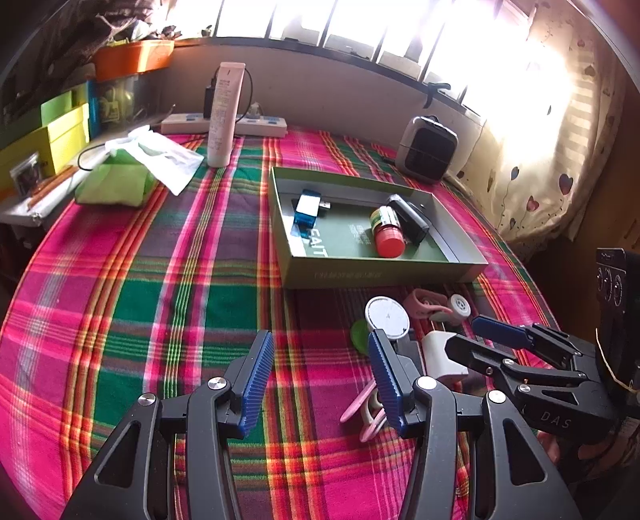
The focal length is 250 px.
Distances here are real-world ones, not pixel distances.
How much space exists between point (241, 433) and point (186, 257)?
0.164 meters

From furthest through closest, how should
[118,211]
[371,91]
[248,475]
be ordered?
[371,91], [118,211], [248,475]

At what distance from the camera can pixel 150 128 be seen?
14.26 inches

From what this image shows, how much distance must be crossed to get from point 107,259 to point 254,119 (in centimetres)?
39.8

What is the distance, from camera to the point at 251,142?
1.260ft

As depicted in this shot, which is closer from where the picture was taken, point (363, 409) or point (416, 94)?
point (363, 409)

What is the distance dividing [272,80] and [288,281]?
22.40 inches

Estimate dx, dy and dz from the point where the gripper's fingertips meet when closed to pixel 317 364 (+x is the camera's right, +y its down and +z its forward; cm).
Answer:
(-0.1, 2.7, 2.7)

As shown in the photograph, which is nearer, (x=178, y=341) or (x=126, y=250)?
(x=178, y=341)

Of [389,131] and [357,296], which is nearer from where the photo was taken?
[357,296]

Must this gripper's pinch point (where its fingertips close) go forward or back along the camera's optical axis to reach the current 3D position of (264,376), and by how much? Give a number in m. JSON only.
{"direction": "back", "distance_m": 0.034}

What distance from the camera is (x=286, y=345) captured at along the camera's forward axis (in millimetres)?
161

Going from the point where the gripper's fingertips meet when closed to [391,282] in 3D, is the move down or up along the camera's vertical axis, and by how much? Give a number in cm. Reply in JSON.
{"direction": "up", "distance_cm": 2.5}

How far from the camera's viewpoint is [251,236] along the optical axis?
0.223m

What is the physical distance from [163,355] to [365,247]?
208 mm

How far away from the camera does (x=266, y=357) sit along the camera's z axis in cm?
10.3

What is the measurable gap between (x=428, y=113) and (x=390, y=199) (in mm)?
473

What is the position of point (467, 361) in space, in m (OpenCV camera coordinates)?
(0.100, 0.060, 0.136)

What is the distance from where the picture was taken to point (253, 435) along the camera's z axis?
0.115 m

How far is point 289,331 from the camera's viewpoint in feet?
0.555

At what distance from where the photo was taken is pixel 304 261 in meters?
0.169

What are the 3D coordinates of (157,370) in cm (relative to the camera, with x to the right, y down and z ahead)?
(-10.2, 6.2, 12.1)

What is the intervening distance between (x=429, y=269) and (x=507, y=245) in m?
0.359

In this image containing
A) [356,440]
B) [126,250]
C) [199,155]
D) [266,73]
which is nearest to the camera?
[356,440]

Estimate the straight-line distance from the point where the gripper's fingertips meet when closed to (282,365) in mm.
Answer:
40

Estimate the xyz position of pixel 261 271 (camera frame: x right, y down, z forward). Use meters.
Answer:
(-0.047, 0.000, 0.198)

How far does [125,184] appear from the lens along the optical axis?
0.596ft
